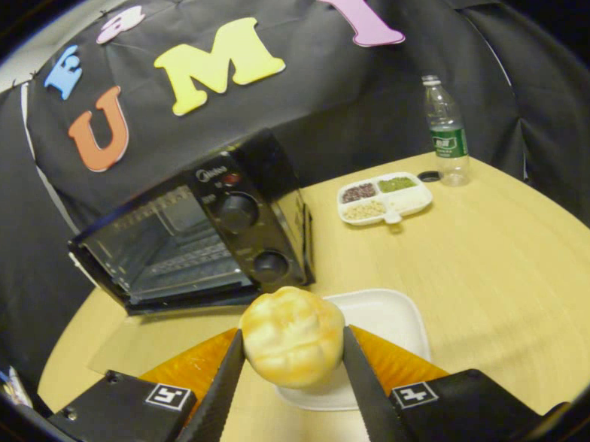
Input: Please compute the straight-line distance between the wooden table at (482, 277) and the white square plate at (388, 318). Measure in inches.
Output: I get 4.7 in.
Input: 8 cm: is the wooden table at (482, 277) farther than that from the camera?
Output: yes
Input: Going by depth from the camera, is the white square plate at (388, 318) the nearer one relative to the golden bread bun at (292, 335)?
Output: no
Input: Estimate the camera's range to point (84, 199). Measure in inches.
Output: Roughly 24.9 in.
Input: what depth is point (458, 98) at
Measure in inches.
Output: Maybe 19.8 in.
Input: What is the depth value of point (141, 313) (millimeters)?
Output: 318 mm.
